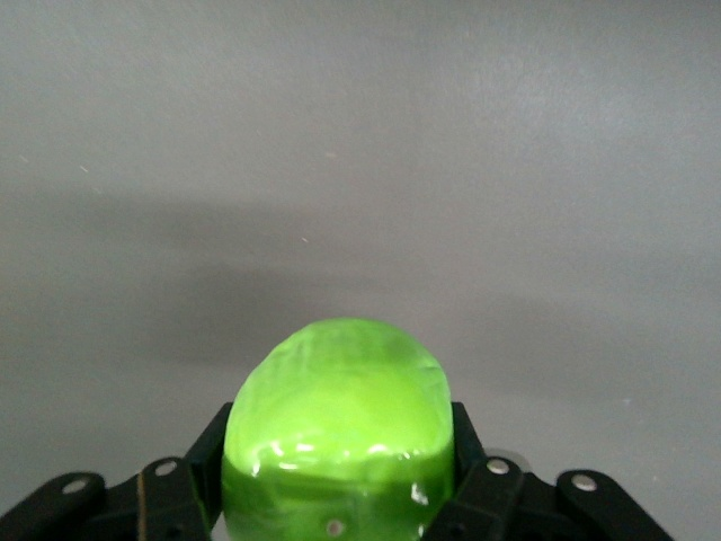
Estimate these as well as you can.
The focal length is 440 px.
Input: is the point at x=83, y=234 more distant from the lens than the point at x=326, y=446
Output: yep
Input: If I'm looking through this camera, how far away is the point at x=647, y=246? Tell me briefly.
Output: It's about 31.6cm away.
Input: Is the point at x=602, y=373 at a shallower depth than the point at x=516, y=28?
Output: nope
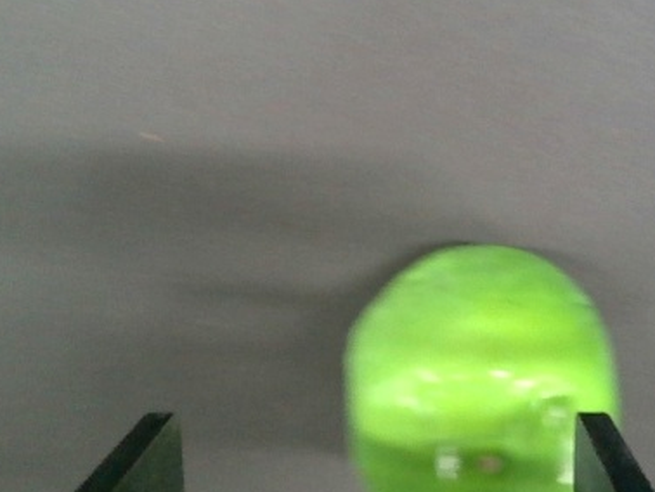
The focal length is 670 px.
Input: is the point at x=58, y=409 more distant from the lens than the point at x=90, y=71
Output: yep
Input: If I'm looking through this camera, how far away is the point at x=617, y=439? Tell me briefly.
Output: It's about 13.0cm away.
